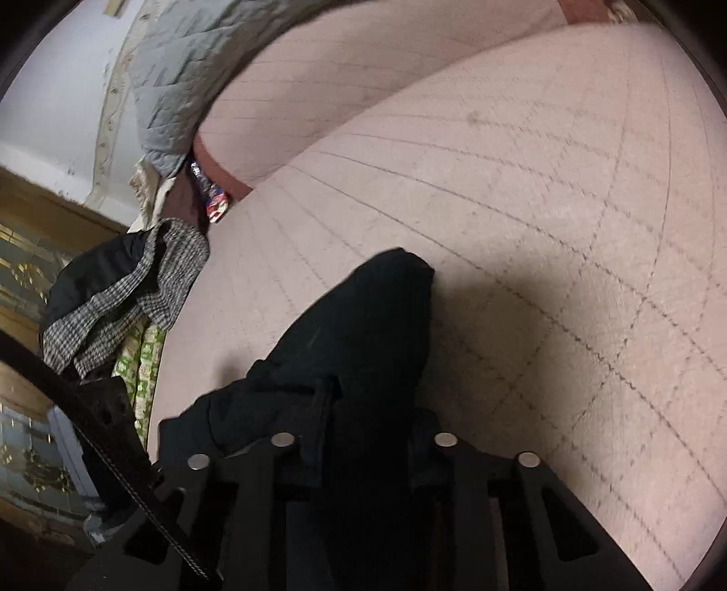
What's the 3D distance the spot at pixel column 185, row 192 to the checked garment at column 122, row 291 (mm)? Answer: ~274 mm
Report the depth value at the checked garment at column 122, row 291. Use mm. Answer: ~477 mm
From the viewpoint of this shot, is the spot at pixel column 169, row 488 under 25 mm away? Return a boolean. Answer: false
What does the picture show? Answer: A gripper's dark fingers are over a crumpled black cloth on a pale pink quilted surface, with a checked cloth and other fabrics off to the left.
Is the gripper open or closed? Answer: It looks open.
